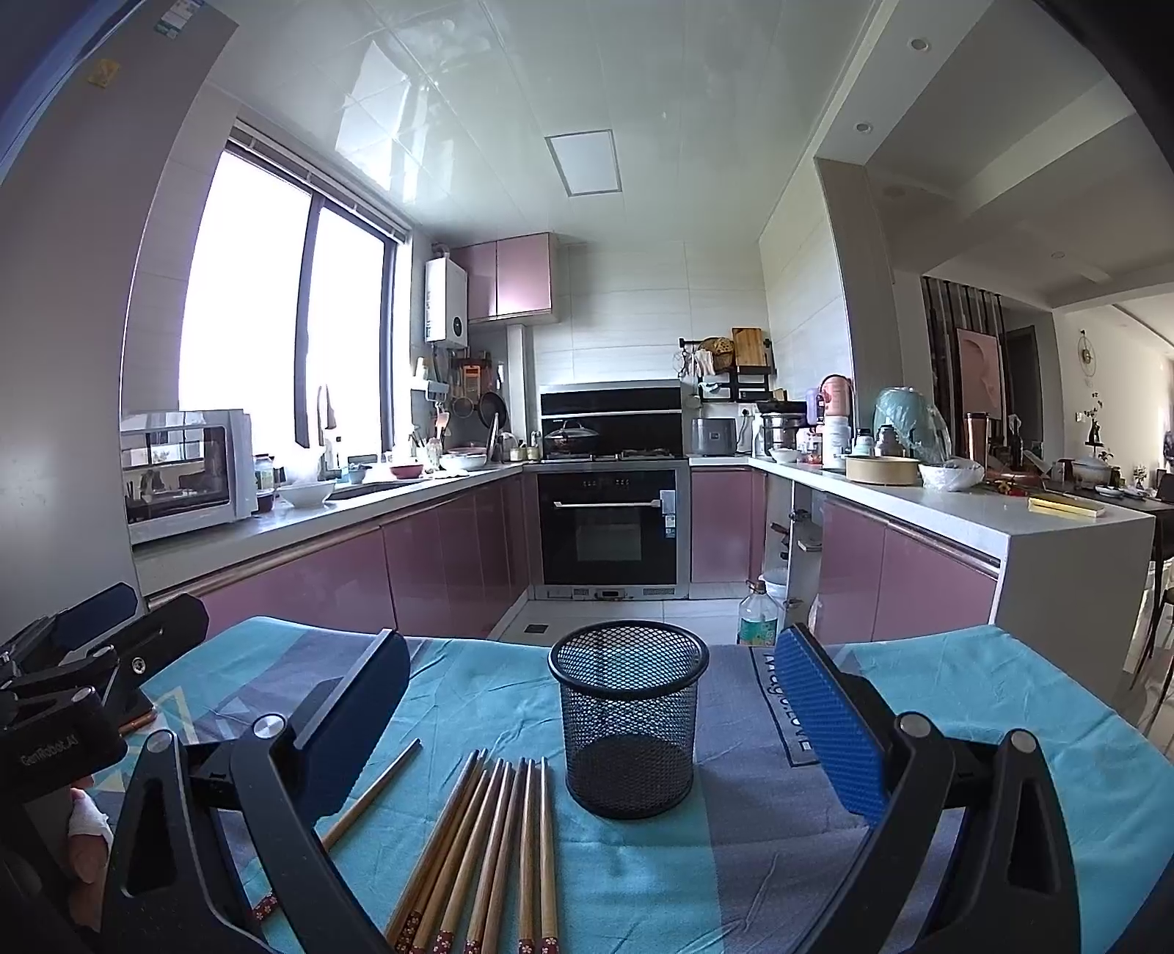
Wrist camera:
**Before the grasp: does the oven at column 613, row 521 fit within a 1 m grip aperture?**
Yes

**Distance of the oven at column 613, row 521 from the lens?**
2.42 m from the camera.

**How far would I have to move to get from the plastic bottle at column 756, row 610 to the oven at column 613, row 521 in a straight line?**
I'd say 0.97 m.

